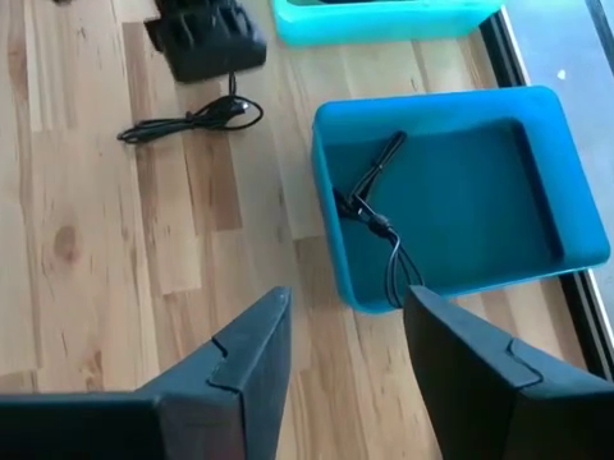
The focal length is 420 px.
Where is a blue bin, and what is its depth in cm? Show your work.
Location: (481, 196)
Opposite edges: (436, 95), (478, 288)
Size in the image = √((478 − 436)² + (288 − 95)²) = 198 px
Physical size ≈ 19.5 cm
Distance from the camera = focal length × physical size ÷ size in the image = 420 × 19.5 ÷ 198 = 41.4 cm
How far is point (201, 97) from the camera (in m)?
0.415
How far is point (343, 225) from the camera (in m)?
0.411
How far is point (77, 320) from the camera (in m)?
0.348
